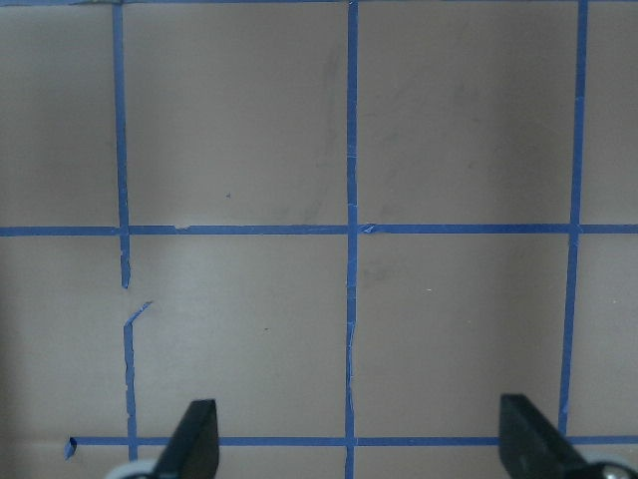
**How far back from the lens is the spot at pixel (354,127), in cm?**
48.7cm

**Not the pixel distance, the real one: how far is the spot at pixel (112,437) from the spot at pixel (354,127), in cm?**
43.3cm

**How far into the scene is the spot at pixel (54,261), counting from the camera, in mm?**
499mm

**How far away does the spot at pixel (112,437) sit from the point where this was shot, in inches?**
20.3in

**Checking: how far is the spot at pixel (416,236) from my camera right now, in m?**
0.496m

